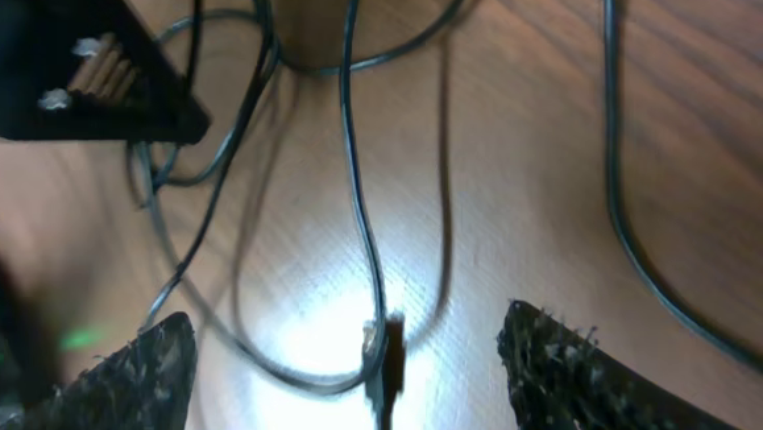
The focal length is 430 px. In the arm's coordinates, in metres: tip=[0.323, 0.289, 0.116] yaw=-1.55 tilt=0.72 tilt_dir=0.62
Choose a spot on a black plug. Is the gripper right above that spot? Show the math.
Black plug: at (384, 385)
Spot straight below the gripper: (452, 303)
Gap right in the image: about -0.036 m
Gap up in the image: about -0.043 m
Image right, in the arm's axes = (cos(yaw), sin(yaw)) = (cos(-1.55), sin(-1.55)) = (0.021, -1.000)
Image up, in the arm's axes = (-sin(yaw), cos(yaw)) = (1.000, 0.021)
Move = gap right * image right + gap up * image up = -0.036 * (0.021, -1.000) + (-0.043) * (1.000, 0.021) = (-0.044, 0.035) m
Target = tip + move = (0.323, 0.289) + (-0.044, 0.035) = (0.279, 0.324) m
Distance to move = sqrt((-0.044)^2 + 0.035^2) = 0.056 m
Lined up (within 0.02 m)? 0.056 >= 0.02, so no
